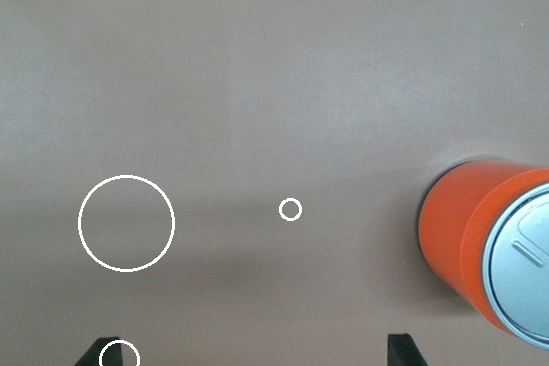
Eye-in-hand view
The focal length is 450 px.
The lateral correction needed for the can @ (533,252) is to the right.
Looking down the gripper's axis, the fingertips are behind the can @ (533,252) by 25 cm.
